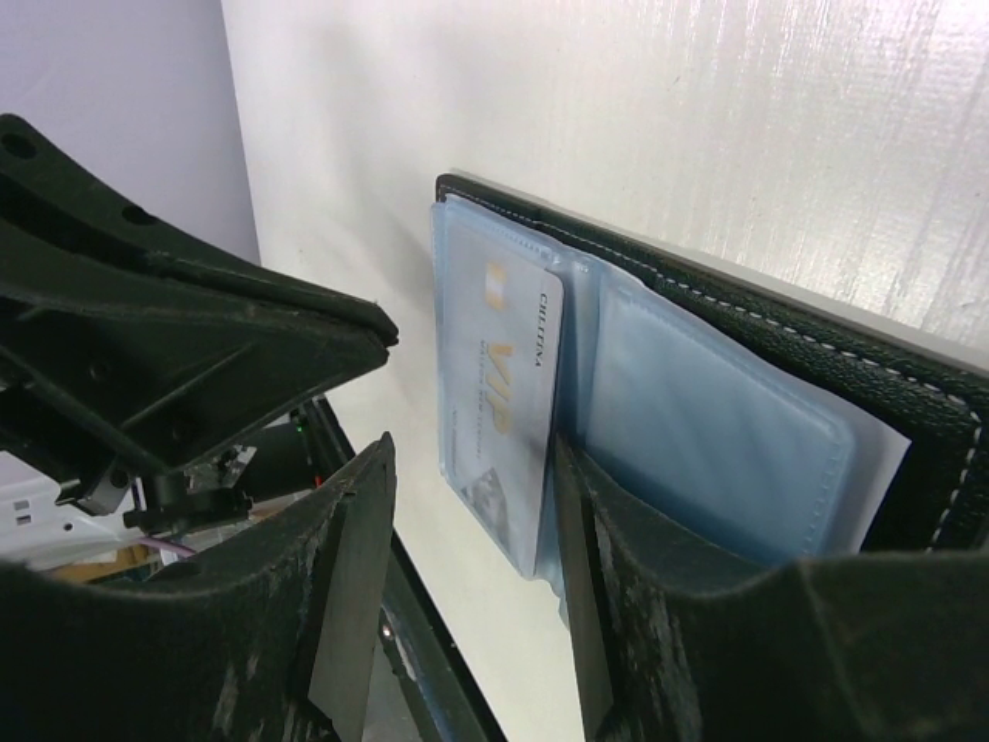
### In this image, how far are the gripper's fingertips from the thin credit card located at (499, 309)?
36 mm

